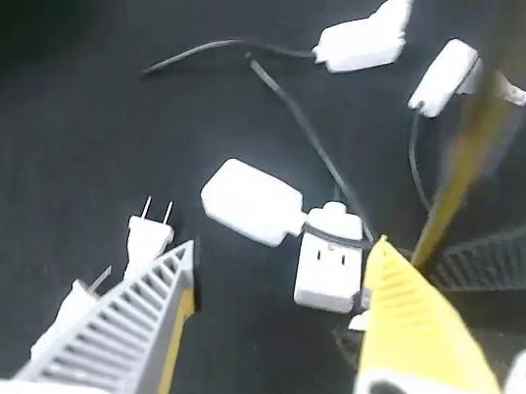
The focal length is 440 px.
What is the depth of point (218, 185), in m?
0.254
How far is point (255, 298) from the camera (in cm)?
23.9
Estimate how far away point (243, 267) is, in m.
0.249
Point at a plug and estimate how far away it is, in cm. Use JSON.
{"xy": [370, 42], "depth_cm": 30.5}
